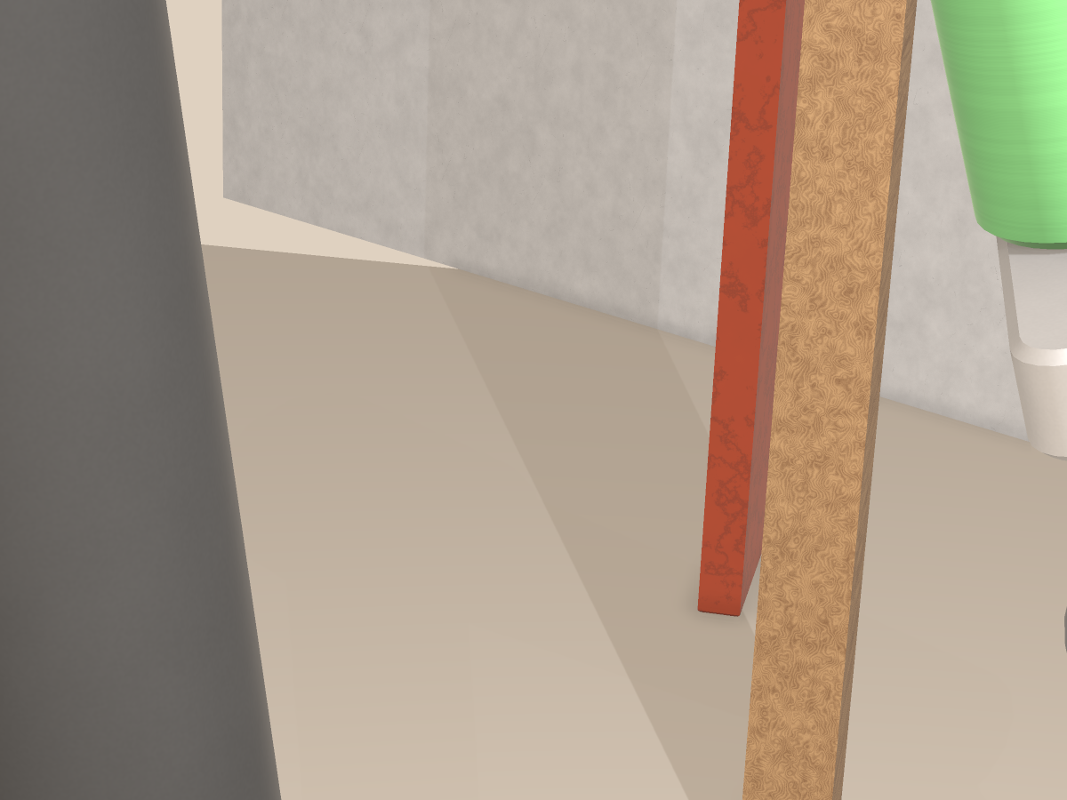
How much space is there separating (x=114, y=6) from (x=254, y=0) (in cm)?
527.2

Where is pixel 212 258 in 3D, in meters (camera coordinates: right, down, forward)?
(-0.783, -0.347, 5.016)

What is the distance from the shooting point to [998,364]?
392.2cm

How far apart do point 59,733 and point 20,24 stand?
0.339 ft

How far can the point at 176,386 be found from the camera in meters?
0.293

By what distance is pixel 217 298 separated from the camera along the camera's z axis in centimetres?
466.5

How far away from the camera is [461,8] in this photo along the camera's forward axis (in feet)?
15.848

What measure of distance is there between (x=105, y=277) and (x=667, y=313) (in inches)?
168.08

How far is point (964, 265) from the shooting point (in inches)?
155.02

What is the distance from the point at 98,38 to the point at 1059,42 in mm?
247

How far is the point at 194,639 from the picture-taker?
30.4cm

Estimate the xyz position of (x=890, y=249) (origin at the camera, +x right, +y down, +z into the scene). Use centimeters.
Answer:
(38.6, -16.3, 222.0)

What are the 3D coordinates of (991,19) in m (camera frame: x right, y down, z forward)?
(0.100, -0.083, 0.449)

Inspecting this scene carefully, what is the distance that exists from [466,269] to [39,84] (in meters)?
4.733

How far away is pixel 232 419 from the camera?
3.850 metres

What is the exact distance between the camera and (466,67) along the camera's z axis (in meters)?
4.855

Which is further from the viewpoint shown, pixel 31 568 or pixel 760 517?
pixel 760 517

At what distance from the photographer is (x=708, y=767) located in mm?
2604

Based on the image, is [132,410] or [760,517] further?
[760,517]

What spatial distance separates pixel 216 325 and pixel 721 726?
205.7 cm
